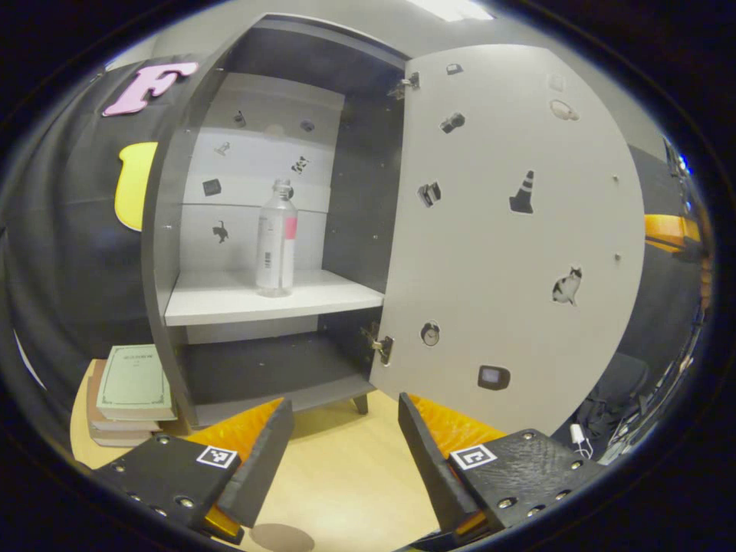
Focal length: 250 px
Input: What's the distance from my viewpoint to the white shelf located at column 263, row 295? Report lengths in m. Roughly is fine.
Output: about 0.37 metres
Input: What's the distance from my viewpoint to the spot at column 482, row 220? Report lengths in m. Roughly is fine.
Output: about 0.30 metres
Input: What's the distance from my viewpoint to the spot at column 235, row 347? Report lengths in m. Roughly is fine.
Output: about 0.52 metres
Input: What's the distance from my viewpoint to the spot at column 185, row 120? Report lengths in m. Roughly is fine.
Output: about 0.19 metres
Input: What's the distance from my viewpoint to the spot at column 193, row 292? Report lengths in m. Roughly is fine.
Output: about 0.33 metres
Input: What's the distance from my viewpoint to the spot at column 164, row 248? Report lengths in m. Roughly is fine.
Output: about 0.25 metres
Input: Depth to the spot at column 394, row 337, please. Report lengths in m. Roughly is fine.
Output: about 0.43 metres
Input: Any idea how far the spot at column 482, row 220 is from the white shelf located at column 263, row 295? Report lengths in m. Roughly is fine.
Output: about 0.36 metres
